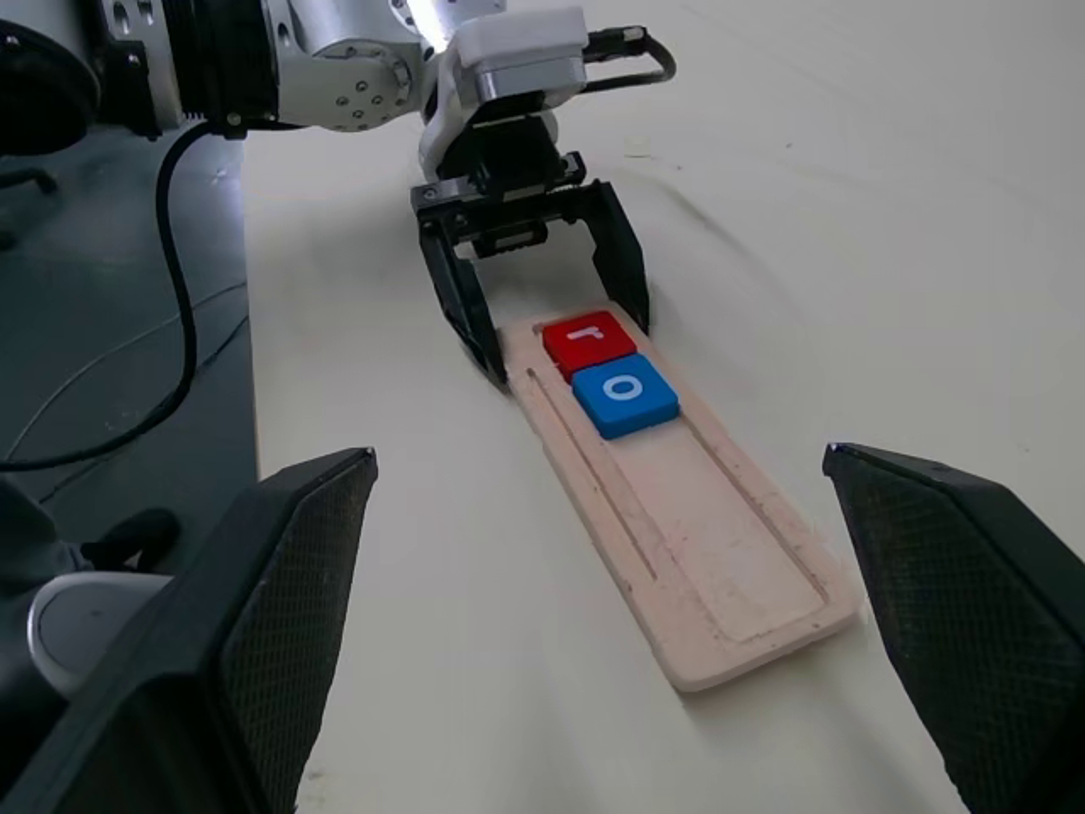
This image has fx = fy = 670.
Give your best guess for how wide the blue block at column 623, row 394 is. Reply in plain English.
A gripper closing on the blue block at column 623, row 394 needs an opening of about 3.2 cm.
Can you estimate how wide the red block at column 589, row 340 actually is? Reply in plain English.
The breadth of the red block at column 589, row 340 is about 3.1 cm.
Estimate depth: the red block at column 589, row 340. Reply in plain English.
The range from the camera to the red block at column 589, row 340 is 27.0 cm.
